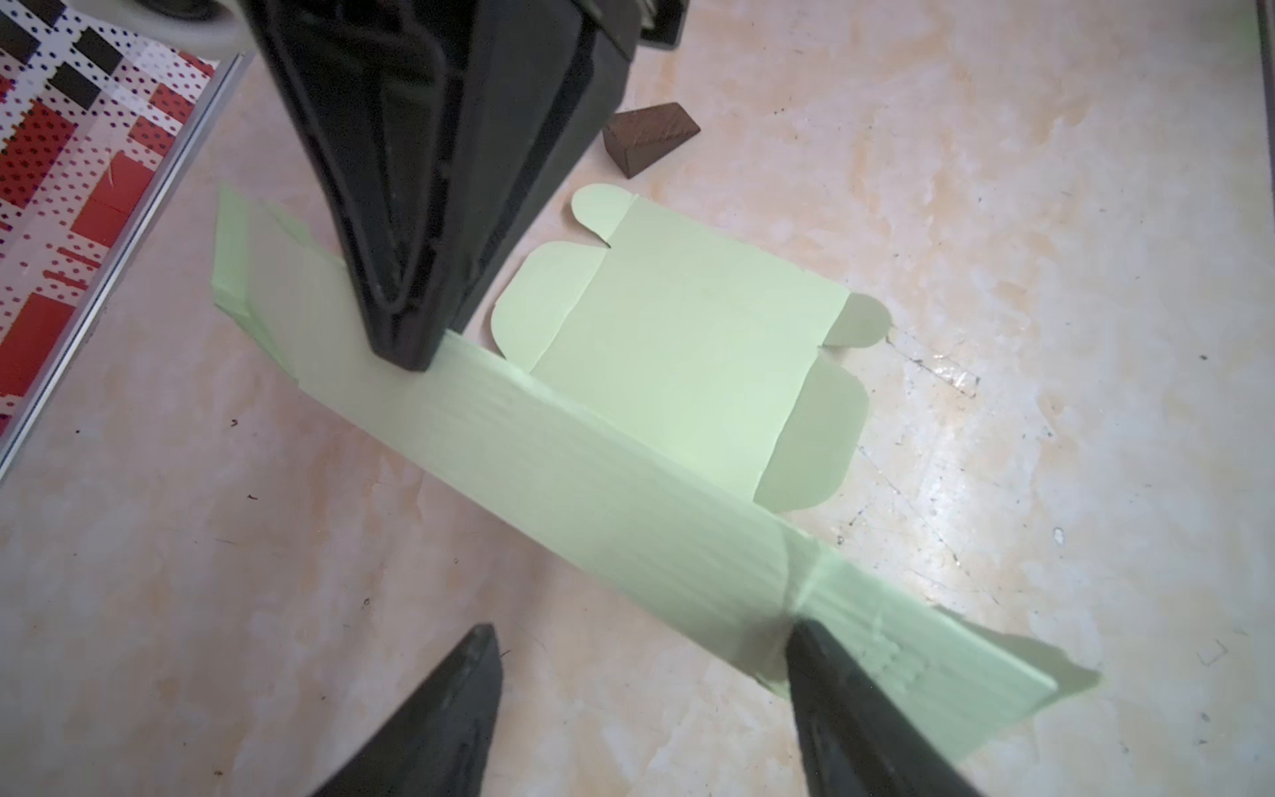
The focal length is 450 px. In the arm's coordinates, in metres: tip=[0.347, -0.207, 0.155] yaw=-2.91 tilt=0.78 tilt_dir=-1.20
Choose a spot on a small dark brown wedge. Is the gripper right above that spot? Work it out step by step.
Small dark brown wedge: pixel (651, 138)
Spot straight below the gripper: (682, 588)
Error right in the picture ~ -0.010 m
Error up in the picture ~ 0.253 m
Picture right, in the arm's axes = (cos(yaw), sin(yaw)) = (cos(-2.91), sin(-2.91)) = (-0.973, -0.230)
Picture up, in the arm's axes = (-sin(yaw), cos(yaw)) = (0.230, -0.973)
Move = error right * picture right + error up * picture up = -0.010 * (-0.973, -0.230) + 0.253 * (0.230, -0.973) = (0.068, -0.244) m
Target = tip + move = (0.347, -0.207) + (0.068, -0.244) = (0.415, -0.451) m
Distance to move = sqrt(0.068**2 + (-0.244)**2) = 0.253 m
Lined up (within 0.02 m)? 0.253 >= 0.02, so no
